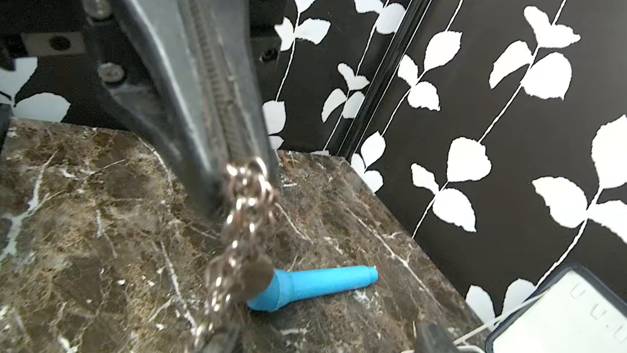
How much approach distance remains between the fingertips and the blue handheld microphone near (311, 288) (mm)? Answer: 265 mm ahead.
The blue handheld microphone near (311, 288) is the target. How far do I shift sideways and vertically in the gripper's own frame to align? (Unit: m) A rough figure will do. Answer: Move 0.02 m left and 0.28 m down.
